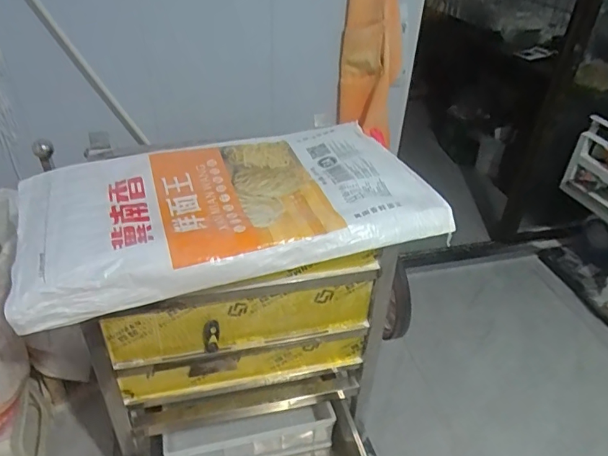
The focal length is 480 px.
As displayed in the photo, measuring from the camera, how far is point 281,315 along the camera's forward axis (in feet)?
3.664

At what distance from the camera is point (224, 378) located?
1.198 meters

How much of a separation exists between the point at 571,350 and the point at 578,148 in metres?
0.865

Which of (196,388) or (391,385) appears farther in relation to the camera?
(391,385)

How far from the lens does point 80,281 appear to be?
0.842m

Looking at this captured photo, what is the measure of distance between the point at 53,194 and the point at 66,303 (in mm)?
300

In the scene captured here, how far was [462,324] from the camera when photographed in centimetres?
206.9

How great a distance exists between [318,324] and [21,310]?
636 mm

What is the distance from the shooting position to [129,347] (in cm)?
105.1

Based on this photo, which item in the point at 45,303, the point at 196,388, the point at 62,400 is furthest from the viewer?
the point at 62,400

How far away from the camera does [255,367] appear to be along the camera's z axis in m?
1.202

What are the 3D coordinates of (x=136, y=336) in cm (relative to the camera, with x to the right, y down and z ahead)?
(-36.8, 23.6, 103.8)

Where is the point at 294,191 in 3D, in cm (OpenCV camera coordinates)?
(-2.3, -8.1, 107.9)

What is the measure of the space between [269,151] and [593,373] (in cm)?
159.2

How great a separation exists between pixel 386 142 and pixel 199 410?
40.91 inches

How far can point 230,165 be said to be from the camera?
1.131 m

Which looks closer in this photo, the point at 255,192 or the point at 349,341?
the point at 255,192

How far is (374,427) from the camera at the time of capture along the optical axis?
5.603 feet

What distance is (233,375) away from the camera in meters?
1.198

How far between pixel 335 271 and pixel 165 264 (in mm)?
378

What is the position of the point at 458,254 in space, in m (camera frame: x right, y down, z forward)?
(0.756, 0.132, 2.415)

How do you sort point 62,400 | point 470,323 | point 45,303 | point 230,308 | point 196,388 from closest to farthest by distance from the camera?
point 45,303 < point 230,308 < point 196,388 < point 62,400 < point 470,323

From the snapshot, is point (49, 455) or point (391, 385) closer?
point (49, 455)
